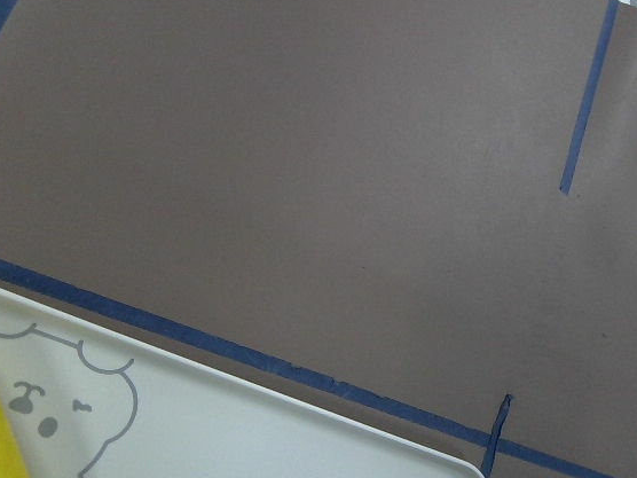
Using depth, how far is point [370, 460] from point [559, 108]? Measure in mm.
317 mm.
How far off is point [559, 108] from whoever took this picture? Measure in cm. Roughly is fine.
44 cm.
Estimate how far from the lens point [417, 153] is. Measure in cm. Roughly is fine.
39 cm.
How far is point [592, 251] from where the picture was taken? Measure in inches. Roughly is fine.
17 in.
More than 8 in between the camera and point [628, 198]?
Yep.
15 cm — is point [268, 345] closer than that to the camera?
Nope.
